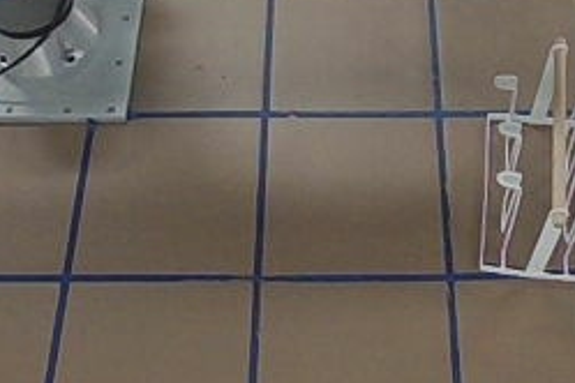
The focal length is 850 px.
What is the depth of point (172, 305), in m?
1.047
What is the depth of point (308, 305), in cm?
104.7
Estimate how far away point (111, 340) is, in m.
1.027
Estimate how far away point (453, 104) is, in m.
1.188
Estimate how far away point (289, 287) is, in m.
1.057
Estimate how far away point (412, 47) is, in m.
1.235
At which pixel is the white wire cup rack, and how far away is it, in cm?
(532, 199), 111.2 cm
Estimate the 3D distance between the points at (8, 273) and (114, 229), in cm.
13.8
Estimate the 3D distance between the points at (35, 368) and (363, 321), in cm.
39.2
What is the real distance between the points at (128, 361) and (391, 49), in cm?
56.0
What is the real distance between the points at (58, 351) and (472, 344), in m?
0.495
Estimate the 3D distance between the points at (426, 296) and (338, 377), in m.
0.147
